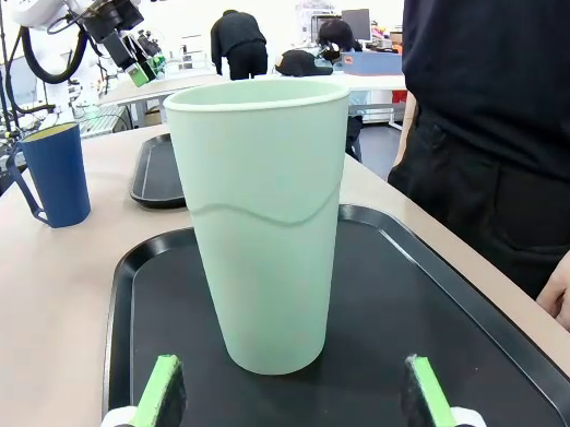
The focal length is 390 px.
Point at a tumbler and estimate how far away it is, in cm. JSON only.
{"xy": [265, 222], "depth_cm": 18.0}
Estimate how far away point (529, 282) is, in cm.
40.3
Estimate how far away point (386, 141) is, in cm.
354.8
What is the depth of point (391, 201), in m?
0.455
